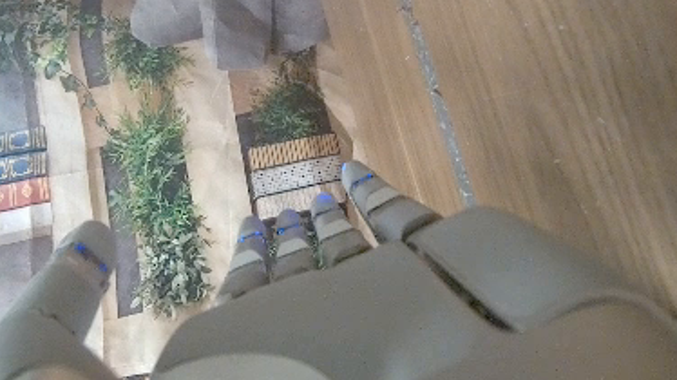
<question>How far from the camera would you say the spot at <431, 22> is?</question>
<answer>26.0cm.</answer>
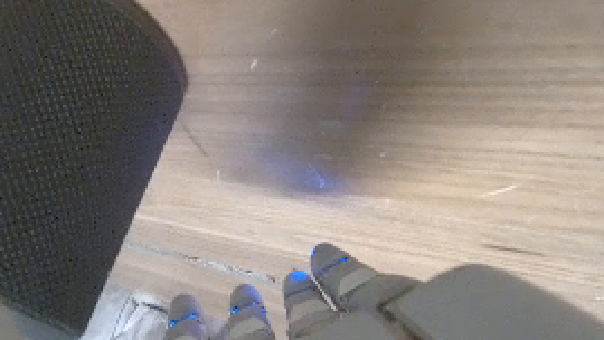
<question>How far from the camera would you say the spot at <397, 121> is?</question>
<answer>17.8cm.</answer>
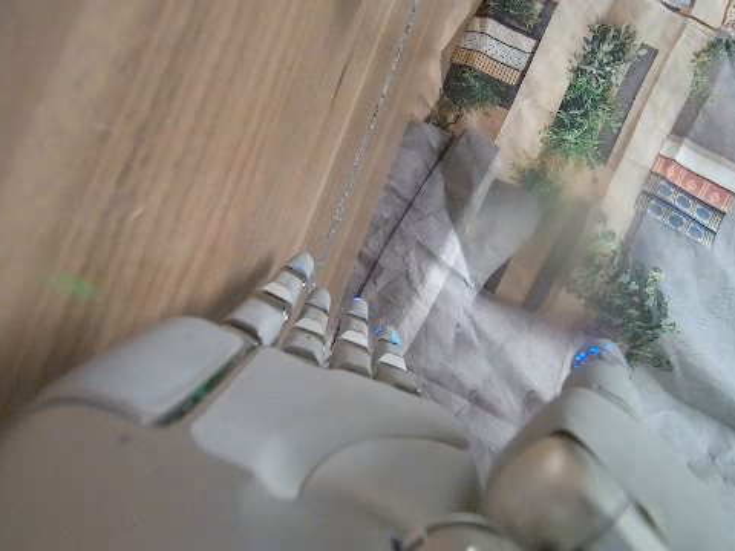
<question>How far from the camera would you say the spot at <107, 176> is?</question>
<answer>8.4cm.</answer>
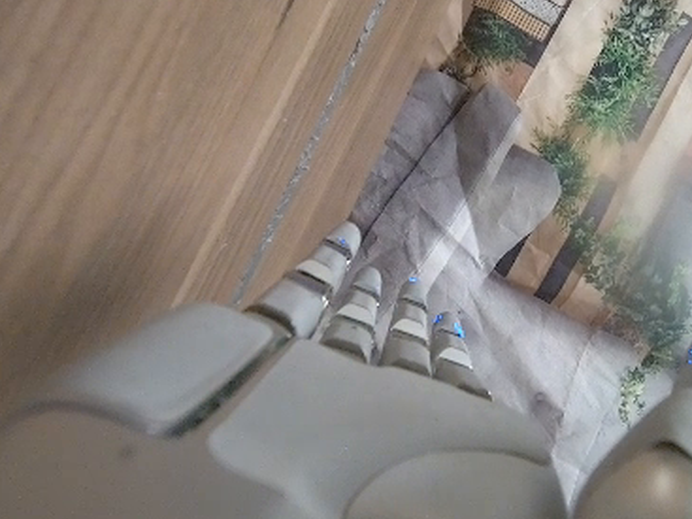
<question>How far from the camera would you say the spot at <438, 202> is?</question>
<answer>61.2cm.</answer>
